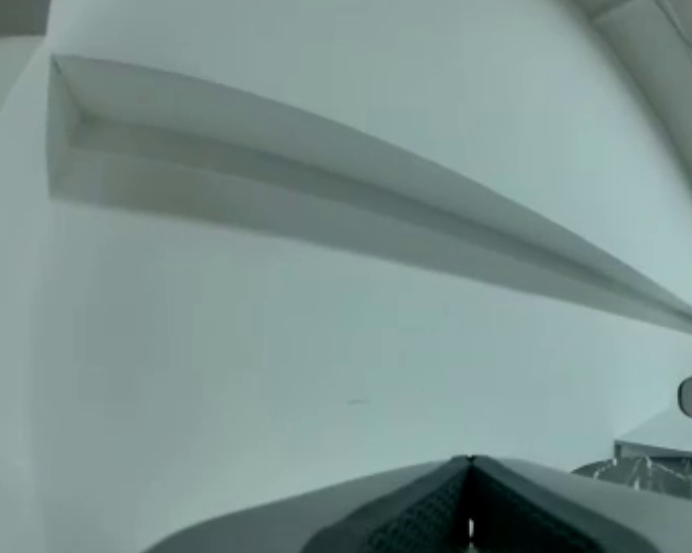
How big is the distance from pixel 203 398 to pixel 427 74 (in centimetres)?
70.0

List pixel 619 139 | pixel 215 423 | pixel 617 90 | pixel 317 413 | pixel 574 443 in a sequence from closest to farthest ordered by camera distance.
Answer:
pixel 215 423 → pixel 317 413 → pixel 574 443 → pixel 619 139 → pixel 617 90

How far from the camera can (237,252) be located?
547mm

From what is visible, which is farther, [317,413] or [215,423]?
[317,413]

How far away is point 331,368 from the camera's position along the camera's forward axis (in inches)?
22.35

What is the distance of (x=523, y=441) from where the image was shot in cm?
68.4

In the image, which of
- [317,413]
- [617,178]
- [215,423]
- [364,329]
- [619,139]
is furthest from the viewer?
[619,139]

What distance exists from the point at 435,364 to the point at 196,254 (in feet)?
1.646

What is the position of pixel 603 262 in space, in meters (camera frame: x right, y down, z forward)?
(0.850, -0.070, 0.799)

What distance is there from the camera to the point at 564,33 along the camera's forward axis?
2.976 feet

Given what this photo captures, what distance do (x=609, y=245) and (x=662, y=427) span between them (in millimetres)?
1052

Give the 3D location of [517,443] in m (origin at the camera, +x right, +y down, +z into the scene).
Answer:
(0.439, 0.466, 0.676)

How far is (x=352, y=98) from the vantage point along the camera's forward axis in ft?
1.578

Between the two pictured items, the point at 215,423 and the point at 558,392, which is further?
the point at 558,392

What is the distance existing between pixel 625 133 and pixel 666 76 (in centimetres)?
108.3

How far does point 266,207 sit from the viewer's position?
1.873 feet

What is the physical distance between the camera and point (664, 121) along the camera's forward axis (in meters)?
1.458

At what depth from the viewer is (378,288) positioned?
2.033 feet

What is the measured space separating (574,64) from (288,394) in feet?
4.823

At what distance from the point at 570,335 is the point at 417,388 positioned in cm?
62.1

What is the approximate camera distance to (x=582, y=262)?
0.845m

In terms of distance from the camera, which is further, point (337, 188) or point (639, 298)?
point (639, 298)

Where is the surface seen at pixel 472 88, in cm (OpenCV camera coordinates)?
(24.6, -42.5, 59.4)
